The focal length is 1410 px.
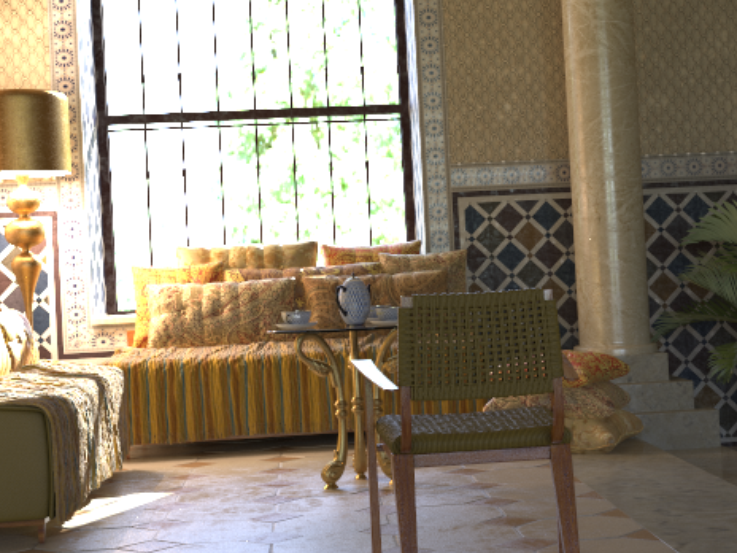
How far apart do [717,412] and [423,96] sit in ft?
11.8

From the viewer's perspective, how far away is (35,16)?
1178 cm

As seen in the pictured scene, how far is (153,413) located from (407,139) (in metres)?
3.82

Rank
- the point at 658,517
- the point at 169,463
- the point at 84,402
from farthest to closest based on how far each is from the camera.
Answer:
the point at 169,463
the point at 84,402
the point at 658,517

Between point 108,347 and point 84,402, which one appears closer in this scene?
point 84,402

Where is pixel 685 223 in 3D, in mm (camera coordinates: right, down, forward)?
(2744, -460, 12042)

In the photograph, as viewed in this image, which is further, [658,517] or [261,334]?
[261,334]

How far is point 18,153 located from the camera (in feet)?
34.9

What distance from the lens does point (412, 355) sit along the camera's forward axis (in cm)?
550

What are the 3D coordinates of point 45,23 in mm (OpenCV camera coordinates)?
(-2674, -2104, 11785)

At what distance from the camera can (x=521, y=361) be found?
18.0 ft

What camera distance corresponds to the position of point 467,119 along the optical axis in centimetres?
1195

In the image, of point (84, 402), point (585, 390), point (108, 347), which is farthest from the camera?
point (108, 347)

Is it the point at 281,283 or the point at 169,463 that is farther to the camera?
the point at 281,283

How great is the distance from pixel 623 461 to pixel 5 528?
12.5ft

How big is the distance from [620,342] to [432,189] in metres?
2.10

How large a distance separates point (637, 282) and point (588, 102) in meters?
1.48

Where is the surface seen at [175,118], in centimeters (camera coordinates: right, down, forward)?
(-174, -143, 1278)

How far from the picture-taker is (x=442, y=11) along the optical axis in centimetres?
1194

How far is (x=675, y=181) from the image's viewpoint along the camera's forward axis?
12.0 metres

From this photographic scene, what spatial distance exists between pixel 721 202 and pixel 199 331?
4616 mm

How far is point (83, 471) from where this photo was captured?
7914 millimetres

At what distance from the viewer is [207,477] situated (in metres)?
9.36
